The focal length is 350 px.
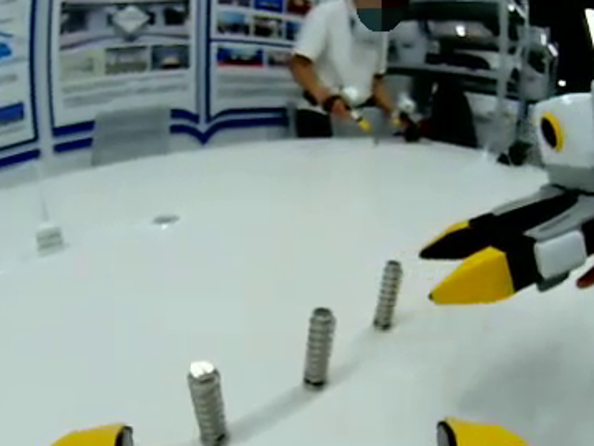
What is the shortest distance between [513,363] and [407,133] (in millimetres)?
1491

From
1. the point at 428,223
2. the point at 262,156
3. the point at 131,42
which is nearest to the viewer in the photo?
the point at 428,223

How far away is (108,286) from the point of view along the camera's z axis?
12.35 inches

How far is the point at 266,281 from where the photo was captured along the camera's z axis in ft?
1.114

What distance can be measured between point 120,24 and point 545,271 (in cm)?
228.7

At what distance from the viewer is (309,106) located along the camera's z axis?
1.639 m

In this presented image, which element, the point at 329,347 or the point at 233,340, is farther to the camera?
the point at 233,340

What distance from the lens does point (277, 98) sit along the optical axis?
259.7cm

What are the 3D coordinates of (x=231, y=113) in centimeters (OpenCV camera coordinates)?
(-45.4, -78.4, 238.7)

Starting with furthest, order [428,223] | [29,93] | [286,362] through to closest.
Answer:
1. [29,93]
2. [428,223]
3. [286,362]

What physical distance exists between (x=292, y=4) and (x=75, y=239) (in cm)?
264.0

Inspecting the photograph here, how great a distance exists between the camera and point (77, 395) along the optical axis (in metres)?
0.181

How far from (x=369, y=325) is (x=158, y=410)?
0.177 meters

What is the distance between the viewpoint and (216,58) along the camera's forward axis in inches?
85.65

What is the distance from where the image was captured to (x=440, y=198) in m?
0.665

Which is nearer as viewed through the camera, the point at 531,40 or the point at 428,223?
the point at 428,223

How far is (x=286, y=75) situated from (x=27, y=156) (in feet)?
6.283

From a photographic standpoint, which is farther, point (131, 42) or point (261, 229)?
point (131, 42)

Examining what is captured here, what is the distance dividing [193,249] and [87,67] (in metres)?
1.918

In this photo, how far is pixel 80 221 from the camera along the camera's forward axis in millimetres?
487

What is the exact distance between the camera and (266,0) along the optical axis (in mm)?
2238

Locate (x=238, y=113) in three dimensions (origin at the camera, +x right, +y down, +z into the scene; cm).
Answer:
(-41.2, -79.2, 242.1)

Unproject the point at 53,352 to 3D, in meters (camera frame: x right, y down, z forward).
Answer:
(-0.192, 0.097, 0.215)
